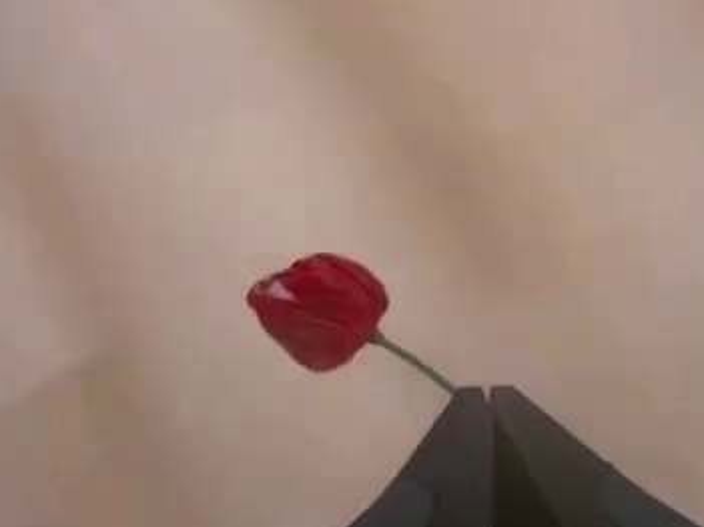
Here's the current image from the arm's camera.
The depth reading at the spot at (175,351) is 21.3 centimetres.
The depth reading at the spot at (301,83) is 22.9 centimetres.
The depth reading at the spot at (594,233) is 19.0 centimetres.
